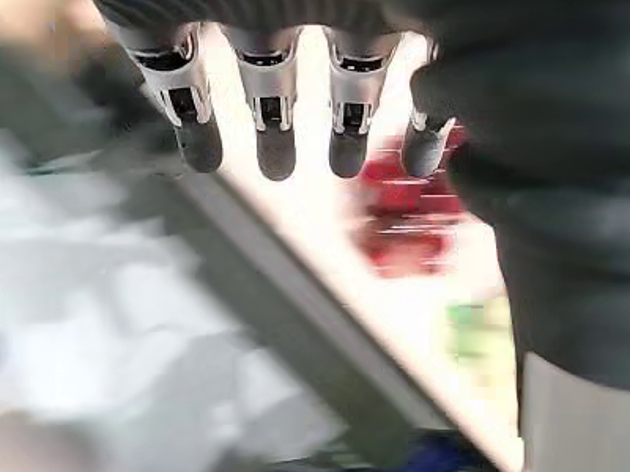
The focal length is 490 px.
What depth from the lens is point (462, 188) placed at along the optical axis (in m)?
0.069

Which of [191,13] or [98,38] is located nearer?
[191,13]

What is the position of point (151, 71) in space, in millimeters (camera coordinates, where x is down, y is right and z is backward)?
(-38, -38, -121)

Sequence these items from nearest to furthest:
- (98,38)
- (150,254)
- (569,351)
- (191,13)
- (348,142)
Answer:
(569,351), (191,13), (348,142), (98,38), (150,254)

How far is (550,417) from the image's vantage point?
7.3 centimetres

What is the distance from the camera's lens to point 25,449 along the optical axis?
55.1 centimetres

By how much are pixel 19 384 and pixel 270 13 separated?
620 mm

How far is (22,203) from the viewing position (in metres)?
0.607

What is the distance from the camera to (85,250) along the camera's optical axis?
628mm

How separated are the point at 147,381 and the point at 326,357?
0.272 metres

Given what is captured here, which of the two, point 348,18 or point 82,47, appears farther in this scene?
point 82,47

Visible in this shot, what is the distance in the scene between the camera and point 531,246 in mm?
61

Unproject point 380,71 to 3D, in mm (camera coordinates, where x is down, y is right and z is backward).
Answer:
(-46, 18, -143)

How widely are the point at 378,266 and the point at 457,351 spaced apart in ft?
0.373

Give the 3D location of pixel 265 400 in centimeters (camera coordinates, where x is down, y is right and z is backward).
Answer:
(23.9, -7.3, -69.6)

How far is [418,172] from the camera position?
16.7cm

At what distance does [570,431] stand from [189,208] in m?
0.674

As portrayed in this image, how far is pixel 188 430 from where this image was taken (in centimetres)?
63.6

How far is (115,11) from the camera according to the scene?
0.091 metres

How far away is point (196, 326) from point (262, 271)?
5.08 inches

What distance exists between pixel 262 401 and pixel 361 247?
425 millimetres

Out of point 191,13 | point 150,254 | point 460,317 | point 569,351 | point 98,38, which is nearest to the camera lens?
point 569,351
